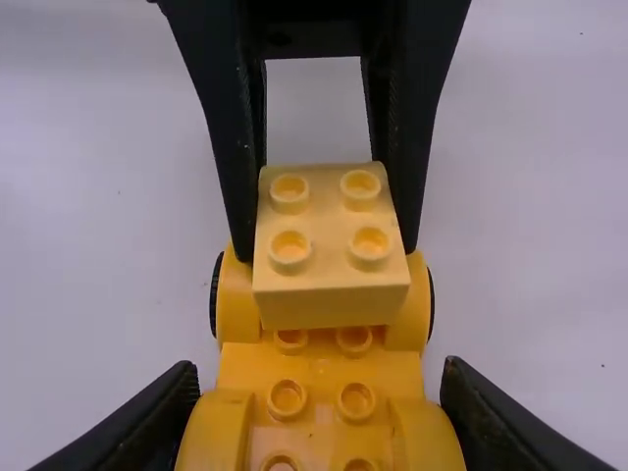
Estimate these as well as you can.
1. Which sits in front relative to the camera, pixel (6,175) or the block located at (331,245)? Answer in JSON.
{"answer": "block located at (331,245)"}
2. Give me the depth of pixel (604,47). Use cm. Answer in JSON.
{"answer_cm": 28.8}
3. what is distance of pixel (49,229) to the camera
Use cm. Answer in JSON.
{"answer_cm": 14.8}
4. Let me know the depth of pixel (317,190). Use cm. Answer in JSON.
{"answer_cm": 9.7}
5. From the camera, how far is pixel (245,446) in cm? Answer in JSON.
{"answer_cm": 7.9}
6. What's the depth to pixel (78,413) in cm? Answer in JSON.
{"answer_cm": 10.6}
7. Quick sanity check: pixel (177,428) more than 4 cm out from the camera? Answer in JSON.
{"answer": true}
